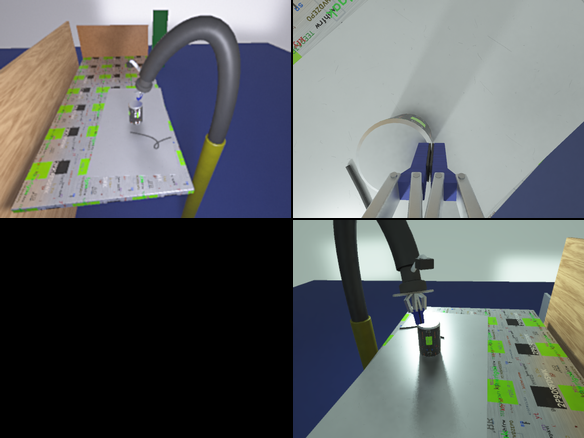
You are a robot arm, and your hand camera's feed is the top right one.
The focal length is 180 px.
Of the can at (390, 147) and the spot at (313, 136), the one sitting further away is the spot at (313, 136).
The camera sees the spot at (457, 82) at a depth of 28 cm.
The camera's distance to the spot at (307, 208) comes out to 27 cm.
Of the pair the spot at (564, 27) and the spot at (561, 194), the one farther out is the spot at (561, 194).
From the viewpoint of this photo, the spot at (544, 60) is 29 cm away.
The distance of the spot at (307, 208) from the can at (390, 147) is about 21 cm.
The spot at (563, 109) sits 29 cm from the camera.
The 3D distance between the spot at (564, 27) and the spot at (457, 82) comes to 19 cm.
